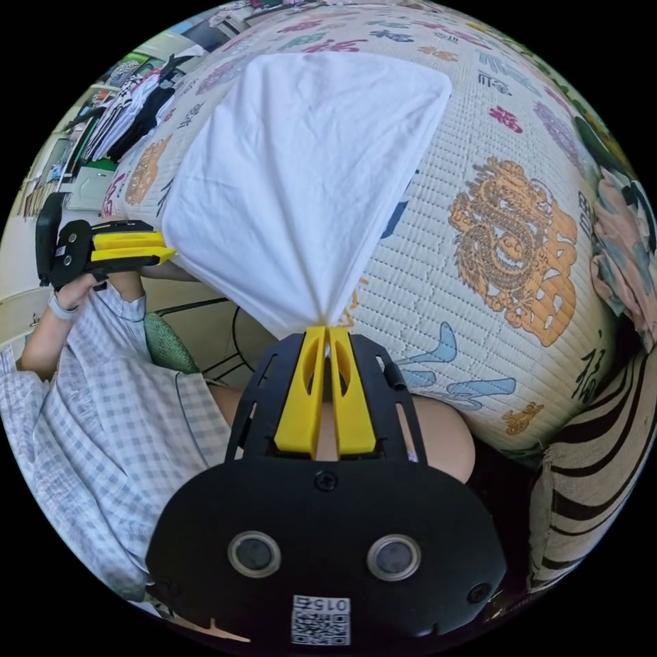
Depth to the spot at column 369, row 424, please.
1: 4.0 cm 2: 10.5 cm 3: 6.4 cm 4: 2.4 cm
3
From the camera, how far is the spot at column 174, row 451?
1: 8.7 cm 2: 19.7 cm 3: 29.6 cm 4: 13.1 cm
4
Estimate depth: the spot at column 161, row 376.
1: 20.2 cm 2: 31.4 cm
1
What's the z-distance of the spot at column 478, row 301 from the camera?
1: 14.0 cm 2: 9.8 cm
1
If I drew a straight line from the spot at column 369, row 424 to the spot at column 475, row 336, how long would it be?
1: 14.7 cm 2: 7.8 cm
1
So how far away from us is the spot at column 376, row 284 in this picture?
1: 32.3 cm 2: 16.3 cm
2
The spot at column 174, row 451 is how far from the spot at column 201, row 385?
1: 4.9 cm 2: 9.5 cm
2
Is the spot at column 475, row 336 less than 20 cm from the camera?
1: No 2: Yes
2
